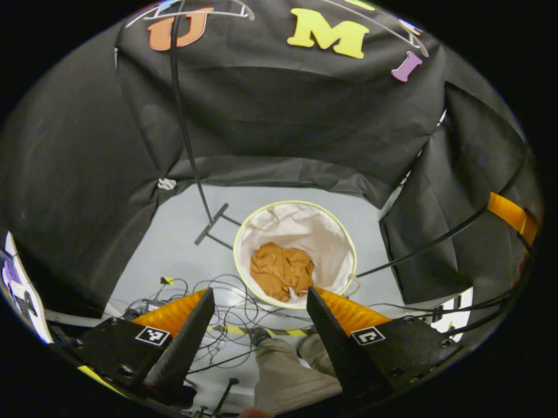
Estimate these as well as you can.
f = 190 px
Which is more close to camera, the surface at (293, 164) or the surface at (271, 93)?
the surface at (271, 93)
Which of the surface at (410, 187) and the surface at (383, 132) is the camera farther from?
the surface at (410, 187)
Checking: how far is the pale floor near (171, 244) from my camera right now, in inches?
39.0 inches
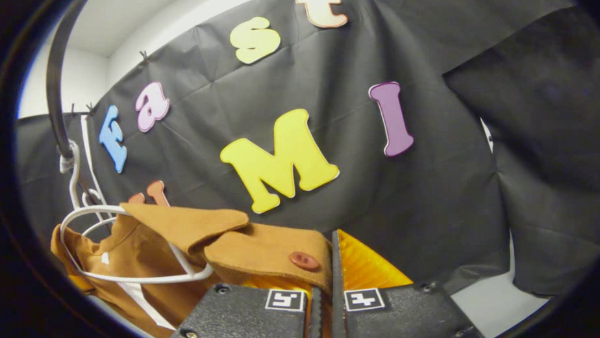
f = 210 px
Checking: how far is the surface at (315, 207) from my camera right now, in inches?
29.5 inches
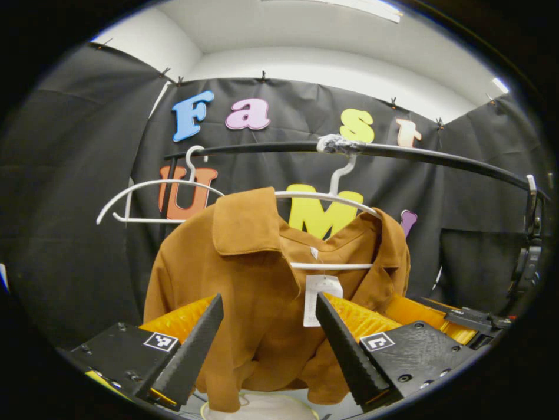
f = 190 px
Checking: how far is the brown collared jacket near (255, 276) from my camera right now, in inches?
7.4 inches
